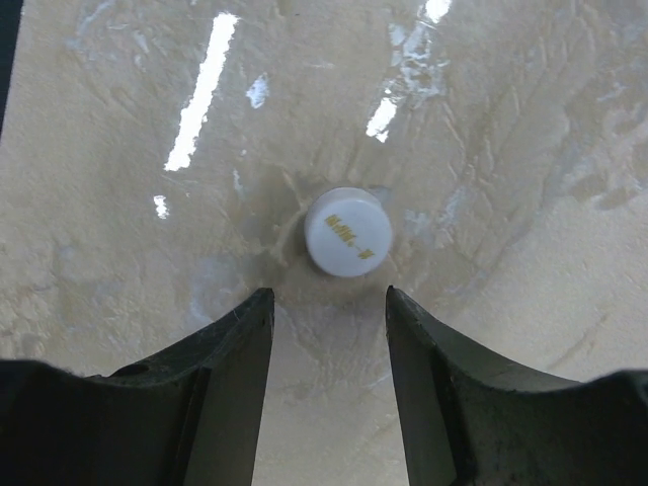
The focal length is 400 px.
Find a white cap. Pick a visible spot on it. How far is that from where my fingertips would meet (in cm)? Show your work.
Where the fingertips would meet: at (328, 297), depth ~ 14.9 cm
White cap: at (347, 222), depth ~ 13.1 cm
Ahead = object depth - fingertip depth = 13.1 - 14.9 = -1.8 cm
Right of the fingertips ~ 0.7 cm
Down from the fingertips ~ -2.7 cm
Distance = sqrt(ahead**2 + right**2 + down**2) = sqrt((-1.8)**2 + 0.7**2 + (-2.7)**2) = 3.3 cm
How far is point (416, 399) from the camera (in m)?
0.094
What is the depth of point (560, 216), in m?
0.150
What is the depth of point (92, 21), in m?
0.119
